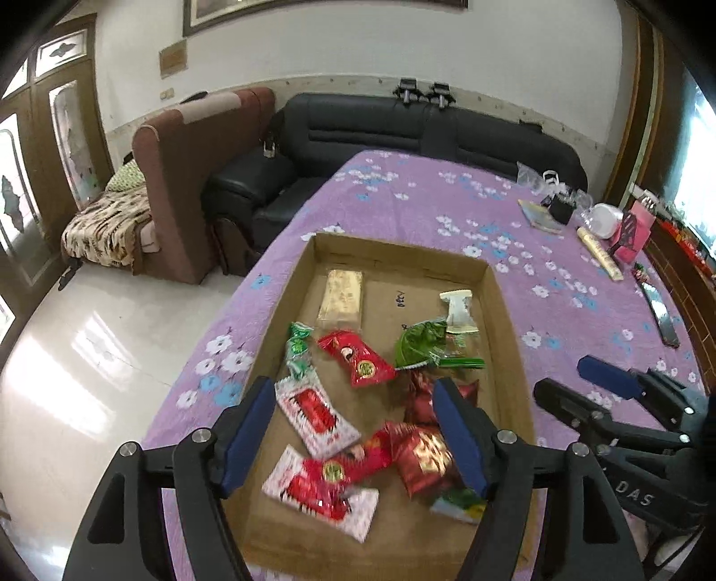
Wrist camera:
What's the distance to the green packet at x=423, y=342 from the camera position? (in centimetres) 21.3 centimetres
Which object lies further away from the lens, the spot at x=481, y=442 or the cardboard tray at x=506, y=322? the cardboard tray at x=506, y=322
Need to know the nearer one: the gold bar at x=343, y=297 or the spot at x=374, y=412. the spot at x=374, y=412
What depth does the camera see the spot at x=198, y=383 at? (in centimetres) 20.1 centimetres
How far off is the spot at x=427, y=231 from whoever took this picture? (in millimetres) 374 millimetres
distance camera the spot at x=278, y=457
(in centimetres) 17.1 centimetres
